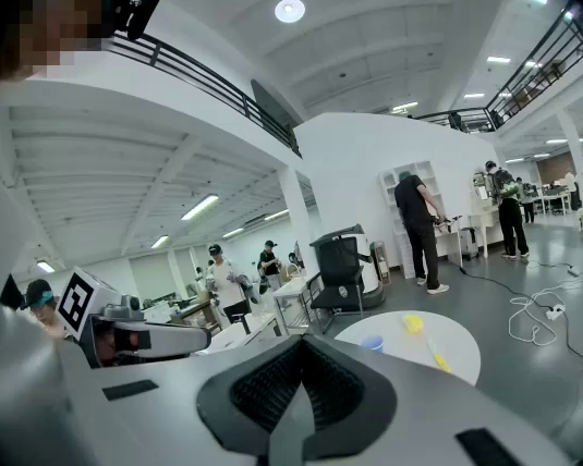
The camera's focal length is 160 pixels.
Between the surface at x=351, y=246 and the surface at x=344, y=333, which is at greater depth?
the surface at x=351, y=246
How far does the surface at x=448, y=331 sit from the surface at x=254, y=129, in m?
2.63 metres
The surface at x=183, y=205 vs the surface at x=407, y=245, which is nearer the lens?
the surface at x=407, y=245
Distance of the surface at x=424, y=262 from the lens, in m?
2.06 metres
